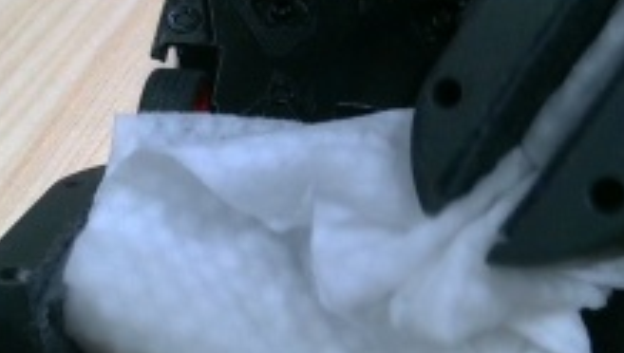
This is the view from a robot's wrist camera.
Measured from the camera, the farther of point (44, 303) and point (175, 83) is point (175, 83).
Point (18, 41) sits 15.5 cm from the camera.
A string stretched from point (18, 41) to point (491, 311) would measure 14.0 cm.
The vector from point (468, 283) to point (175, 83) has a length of 4.9 cm.
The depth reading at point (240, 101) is 8.7 cm.
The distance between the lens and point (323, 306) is 6.2 cm.
